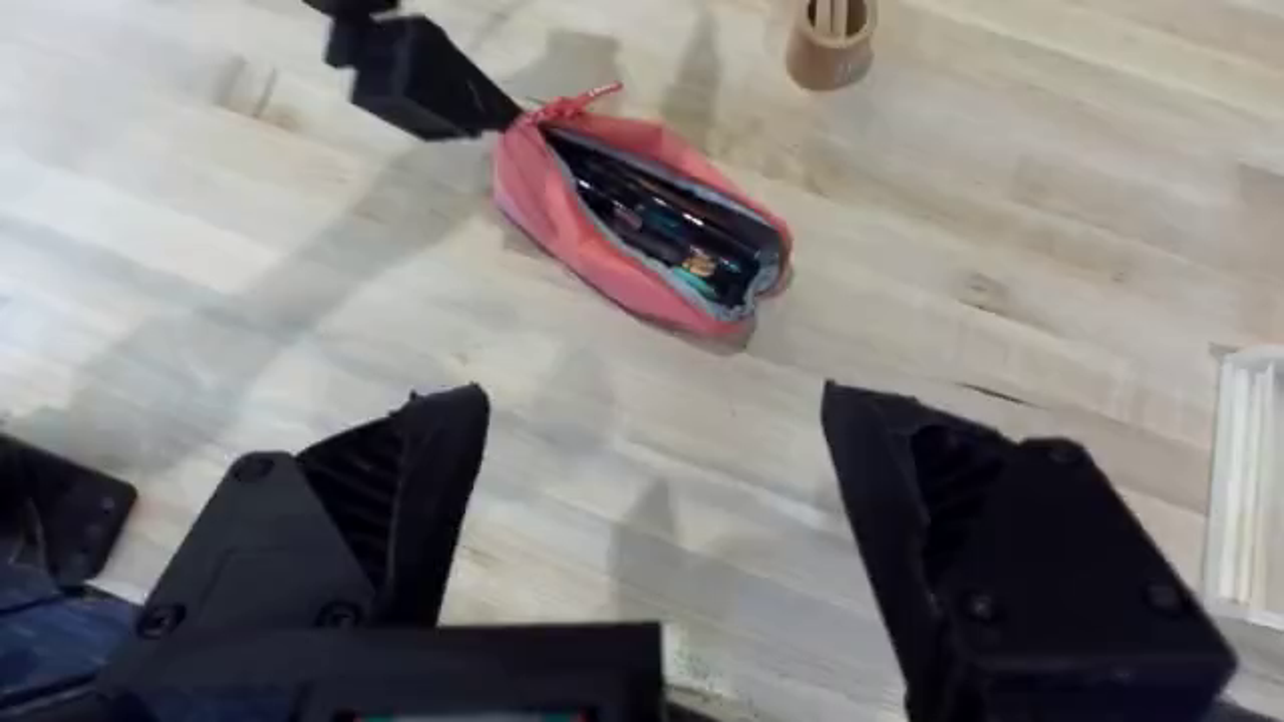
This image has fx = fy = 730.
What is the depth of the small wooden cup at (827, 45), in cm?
52.9
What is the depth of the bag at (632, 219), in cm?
49.9
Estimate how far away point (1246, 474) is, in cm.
50.0
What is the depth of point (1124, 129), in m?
0.569
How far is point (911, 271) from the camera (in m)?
0.548
